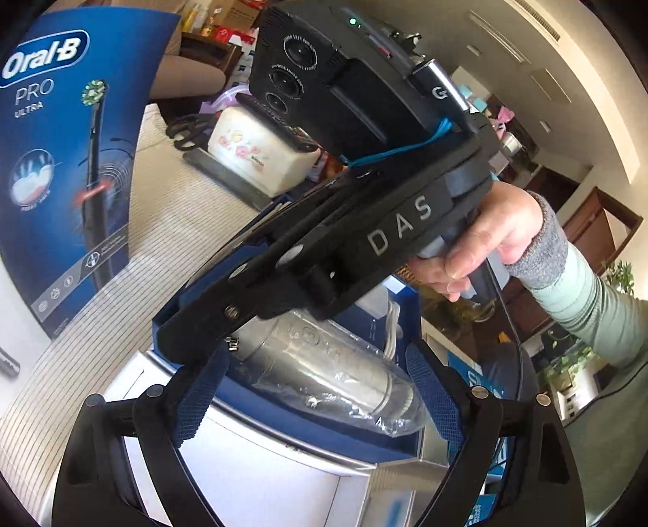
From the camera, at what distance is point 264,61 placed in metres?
0.06

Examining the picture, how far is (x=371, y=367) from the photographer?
0.15 m

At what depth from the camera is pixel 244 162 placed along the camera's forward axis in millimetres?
359

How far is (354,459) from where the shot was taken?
0.15 metres

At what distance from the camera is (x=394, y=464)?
18.3 cm

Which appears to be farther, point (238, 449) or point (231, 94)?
point (231, 94)

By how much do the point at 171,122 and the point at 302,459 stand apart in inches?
21.35

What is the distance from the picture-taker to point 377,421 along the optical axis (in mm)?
137

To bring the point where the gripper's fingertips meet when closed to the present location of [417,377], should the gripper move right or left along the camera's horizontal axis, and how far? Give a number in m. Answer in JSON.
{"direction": "right", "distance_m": 0.043}

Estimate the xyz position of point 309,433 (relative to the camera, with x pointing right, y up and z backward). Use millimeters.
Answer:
(-6, -104, -133)

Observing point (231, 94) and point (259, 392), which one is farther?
point (231, 94)

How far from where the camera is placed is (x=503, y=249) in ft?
0.43

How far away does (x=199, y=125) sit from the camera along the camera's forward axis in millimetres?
374

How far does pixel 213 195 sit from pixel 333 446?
1.102 feet

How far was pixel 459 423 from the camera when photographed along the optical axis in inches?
2.31

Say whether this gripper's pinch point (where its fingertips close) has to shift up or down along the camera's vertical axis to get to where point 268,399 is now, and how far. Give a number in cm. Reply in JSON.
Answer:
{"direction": "down", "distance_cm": 3.5}

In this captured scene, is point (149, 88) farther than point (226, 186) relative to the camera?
No

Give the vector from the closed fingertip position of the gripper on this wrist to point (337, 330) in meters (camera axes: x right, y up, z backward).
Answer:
(0.013, -0.005, -0.029)

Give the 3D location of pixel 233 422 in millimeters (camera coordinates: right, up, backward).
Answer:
(-58, -104, -139)

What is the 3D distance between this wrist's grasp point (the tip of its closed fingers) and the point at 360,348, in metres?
0.04

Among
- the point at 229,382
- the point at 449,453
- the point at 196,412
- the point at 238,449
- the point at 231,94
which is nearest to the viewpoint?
the point at 196,412

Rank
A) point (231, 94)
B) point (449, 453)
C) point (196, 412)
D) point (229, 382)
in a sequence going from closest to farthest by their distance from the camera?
1. point (196, 412)
2. point (229, 382)
3. point (449, 453)
4. point (231, 94)

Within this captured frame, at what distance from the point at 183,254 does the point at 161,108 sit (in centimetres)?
94.1

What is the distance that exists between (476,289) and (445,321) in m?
0.39

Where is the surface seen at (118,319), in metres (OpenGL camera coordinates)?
(-0.172, -0.043, -0.159)
